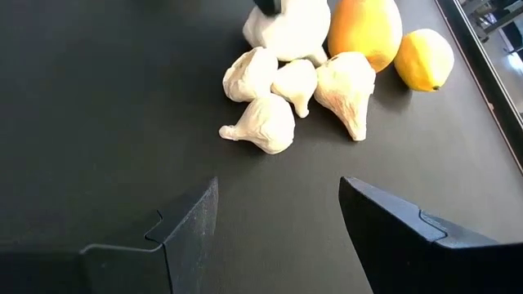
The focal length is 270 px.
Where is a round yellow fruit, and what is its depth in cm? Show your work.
Pixel: (423, 61)
Endpoints: (413, 89), (435, 32)
Span in pixels = √((435 - 413)² + (89 - 32)²) = 61 px
Physical span ≈ 5.8 cm
Depth = focal length · physical span / span in pixels = 270 · 5.8 / 61 = 25.7 cm
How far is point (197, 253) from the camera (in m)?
0.08
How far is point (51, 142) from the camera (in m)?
0.12
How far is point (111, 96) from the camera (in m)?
0.14
